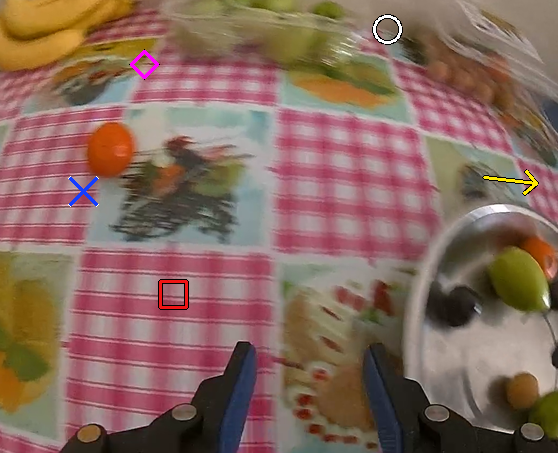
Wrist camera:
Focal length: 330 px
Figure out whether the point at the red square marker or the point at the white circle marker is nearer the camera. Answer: The point at the red square marker
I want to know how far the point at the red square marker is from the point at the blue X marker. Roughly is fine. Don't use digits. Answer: Four inches
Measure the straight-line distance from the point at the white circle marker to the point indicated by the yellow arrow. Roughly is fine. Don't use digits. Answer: Ten inches
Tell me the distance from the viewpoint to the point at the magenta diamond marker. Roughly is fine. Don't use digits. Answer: Eleven inches
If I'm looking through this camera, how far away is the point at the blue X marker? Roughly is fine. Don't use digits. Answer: Eight inches
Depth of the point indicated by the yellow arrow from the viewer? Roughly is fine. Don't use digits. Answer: Ten inches
